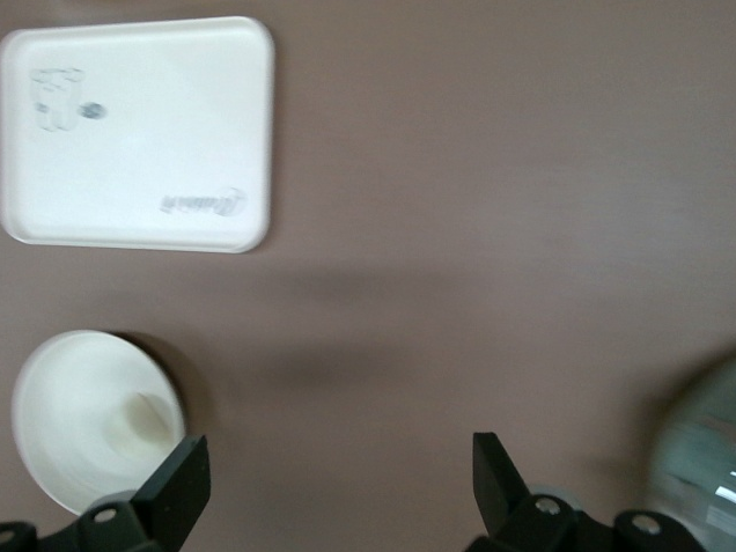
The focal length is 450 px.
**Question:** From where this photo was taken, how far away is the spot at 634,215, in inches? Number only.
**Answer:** 14.3

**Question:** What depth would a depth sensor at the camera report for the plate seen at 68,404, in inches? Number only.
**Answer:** 18.9

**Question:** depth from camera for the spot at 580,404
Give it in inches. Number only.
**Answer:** 15.0

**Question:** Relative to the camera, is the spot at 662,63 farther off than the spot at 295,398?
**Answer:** nope

